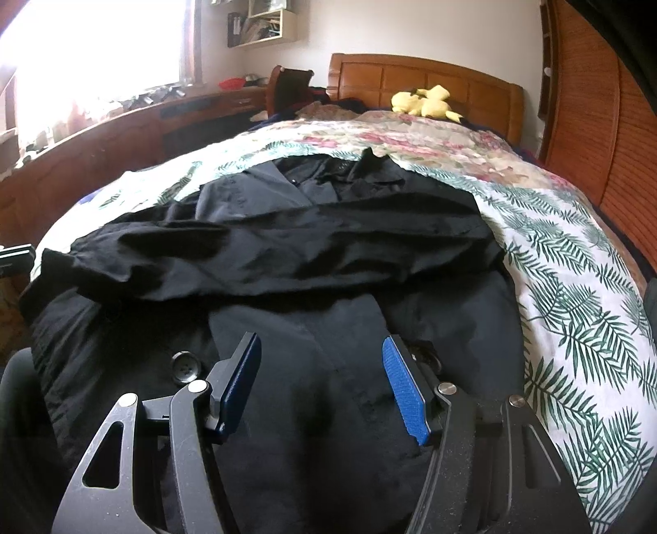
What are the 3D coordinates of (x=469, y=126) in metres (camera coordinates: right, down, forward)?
(0.915, -0.892, 1.165)

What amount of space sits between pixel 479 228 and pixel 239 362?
29.9cm

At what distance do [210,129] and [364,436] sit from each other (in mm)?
1664

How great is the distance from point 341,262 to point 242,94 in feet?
5.95

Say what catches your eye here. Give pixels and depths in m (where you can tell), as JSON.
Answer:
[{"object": "yellow plush toy", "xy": [423, 103], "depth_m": 1.235}, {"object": "palm-leaf sheet", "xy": [575, 296]}, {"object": "button", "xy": [186, 367], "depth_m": 0.137}, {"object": "wooden desk", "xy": [123, 136], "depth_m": 0.779}, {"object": "large black coat", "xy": [329, 247], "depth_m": 0.219}]

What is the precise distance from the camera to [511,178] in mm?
557

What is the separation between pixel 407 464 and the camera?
0.08 metres

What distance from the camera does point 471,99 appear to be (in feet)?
3.88

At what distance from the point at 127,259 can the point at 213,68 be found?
7.078 feet

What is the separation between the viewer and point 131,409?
0.172ft

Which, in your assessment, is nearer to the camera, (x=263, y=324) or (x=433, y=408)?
(x=433, y=408)

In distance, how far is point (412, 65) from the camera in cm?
124.1

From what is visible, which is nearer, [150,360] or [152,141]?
[150,360]

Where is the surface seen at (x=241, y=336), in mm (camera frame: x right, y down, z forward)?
(-51, 42, 153)

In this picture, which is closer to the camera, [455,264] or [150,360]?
[150,360]

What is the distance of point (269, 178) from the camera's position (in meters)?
0.39

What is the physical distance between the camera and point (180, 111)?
3.389 feet

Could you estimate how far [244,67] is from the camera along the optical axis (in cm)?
164.9
